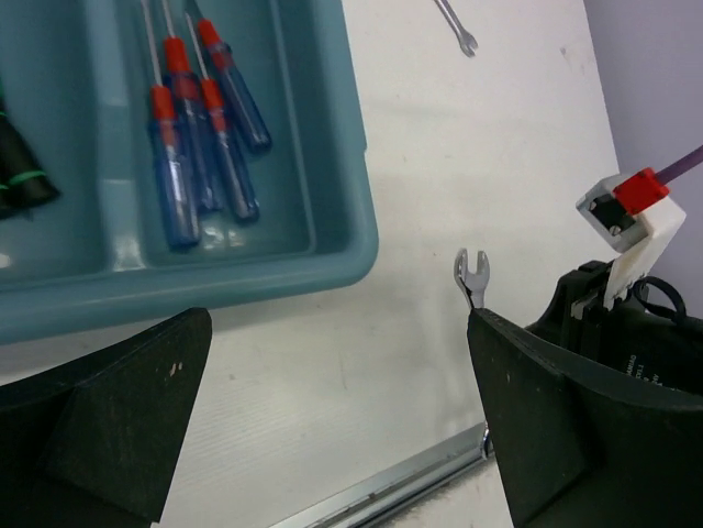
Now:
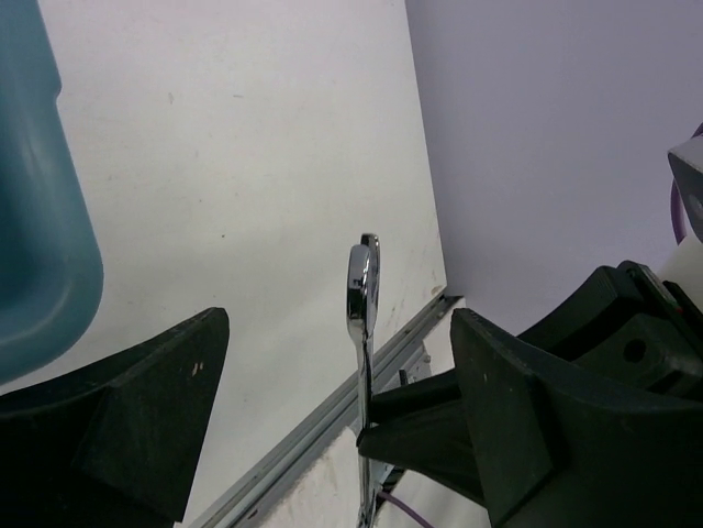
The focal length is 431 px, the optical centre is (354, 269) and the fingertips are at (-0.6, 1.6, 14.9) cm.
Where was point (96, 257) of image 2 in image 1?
[376, 236]
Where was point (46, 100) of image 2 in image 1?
[365, 152]
